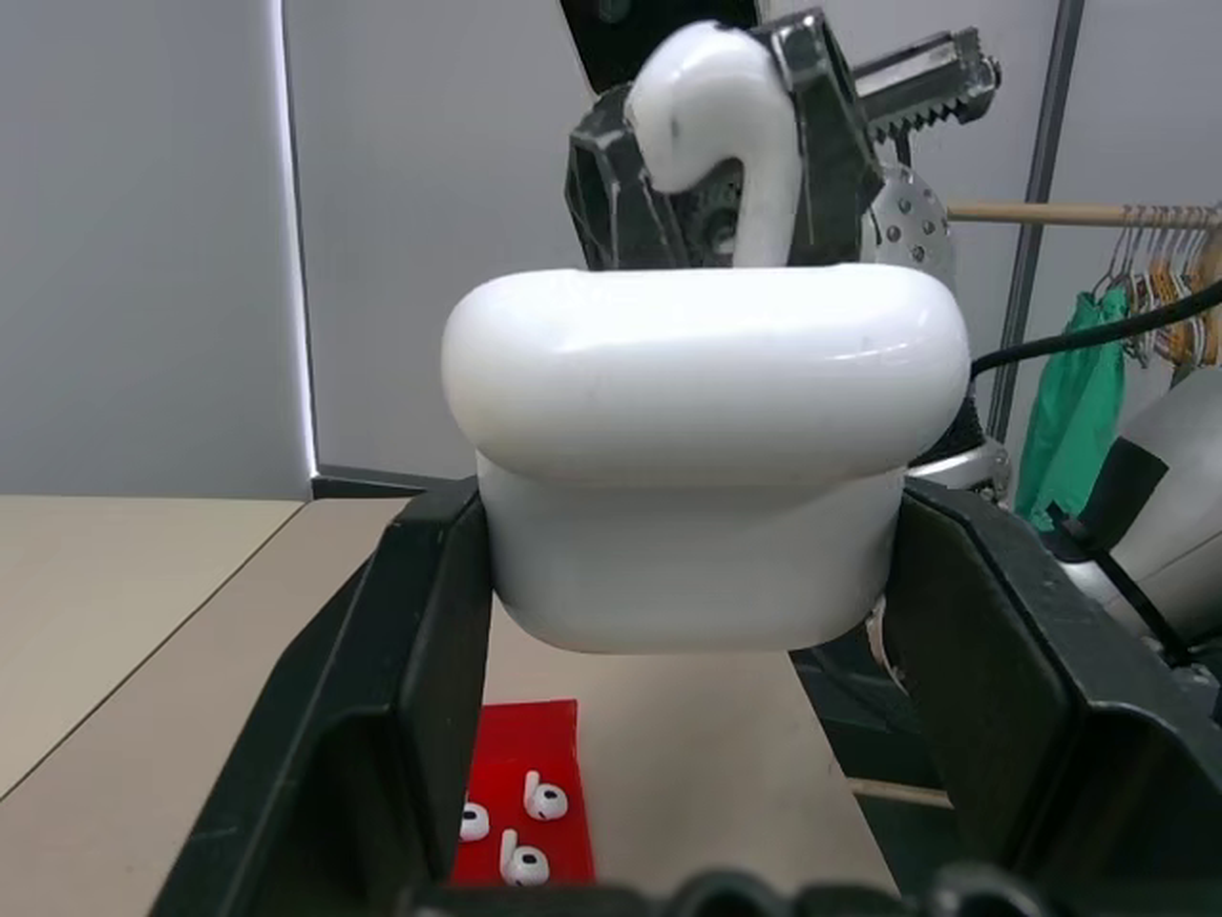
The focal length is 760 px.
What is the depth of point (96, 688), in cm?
41.4
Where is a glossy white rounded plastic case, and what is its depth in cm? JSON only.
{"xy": [694, 438], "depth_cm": 7.1}
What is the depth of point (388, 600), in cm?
7.0
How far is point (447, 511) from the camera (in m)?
0.087
